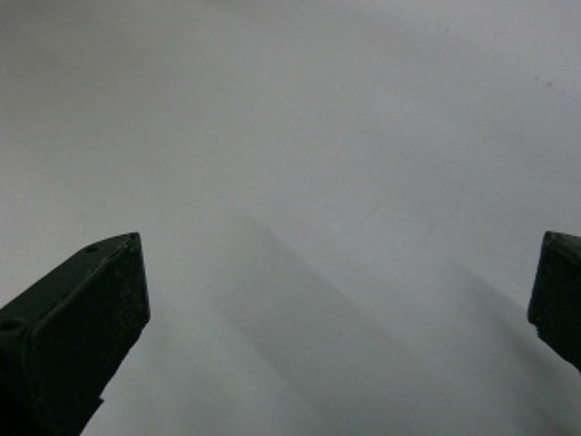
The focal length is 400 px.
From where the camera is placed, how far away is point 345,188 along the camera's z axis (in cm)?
13.5

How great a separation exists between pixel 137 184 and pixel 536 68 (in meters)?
0.157

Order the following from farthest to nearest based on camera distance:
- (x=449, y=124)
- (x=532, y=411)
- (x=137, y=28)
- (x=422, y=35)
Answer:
(x=137, y=28) → (x=422, y=35) → (x=449, y=124) → (x=532, y=411)

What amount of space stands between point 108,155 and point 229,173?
5.3cm

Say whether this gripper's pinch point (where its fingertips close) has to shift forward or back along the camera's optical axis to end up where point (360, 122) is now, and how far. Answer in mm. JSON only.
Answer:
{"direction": "forward", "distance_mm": 34}

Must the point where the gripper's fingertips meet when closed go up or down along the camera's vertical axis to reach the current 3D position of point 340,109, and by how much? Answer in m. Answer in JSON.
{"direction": "up", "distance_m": 0.048}

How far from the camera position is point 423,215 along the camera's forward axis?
0.126 meters

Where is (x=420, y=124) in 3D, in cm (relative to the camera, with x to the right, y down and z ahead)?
(4.7, -3.4, 14.2)

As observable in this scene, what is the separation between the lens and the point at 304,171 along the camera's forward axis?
14.1cm

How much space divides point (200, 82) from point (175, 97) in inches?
0.49

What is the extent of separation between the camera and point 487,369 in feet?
0.338

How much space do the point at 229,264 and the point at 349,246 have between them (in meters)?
0.039

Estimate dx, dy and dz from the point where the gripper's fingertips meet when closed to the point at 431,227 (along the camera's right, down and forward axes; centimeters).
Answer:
(3.3, -0.3, 1.1)

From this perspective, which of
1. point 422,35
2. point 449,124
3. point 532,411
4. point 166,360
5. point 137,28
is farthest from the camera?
point 137,28

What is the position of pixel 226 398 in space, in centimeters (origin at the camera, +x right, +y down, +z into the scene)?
(-1.8, 5.1, 11.1)

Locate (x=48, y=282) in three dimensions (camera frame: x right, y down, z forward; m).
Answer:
(-0.040, 0.011, 0.066)

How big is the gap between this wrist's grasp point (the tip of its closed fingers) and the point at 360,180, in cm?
3.2

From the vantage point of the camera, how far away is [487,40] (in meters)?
0.155

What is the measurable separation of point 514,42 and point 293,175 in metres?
0.103

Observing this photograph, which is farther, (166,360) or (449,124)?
(449,124)

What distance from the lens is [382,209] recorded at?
12.9cm

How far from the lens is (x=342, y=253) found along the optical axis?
4.90 inches

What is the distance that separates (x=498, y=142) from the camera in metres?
0.133

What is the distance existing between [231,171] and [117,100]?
0.226 feet

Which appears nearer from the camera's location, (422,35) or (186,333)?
(186,333)

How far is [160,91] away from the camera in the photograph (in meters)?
0.171

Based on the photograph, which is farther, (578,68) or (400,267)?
(578,68)
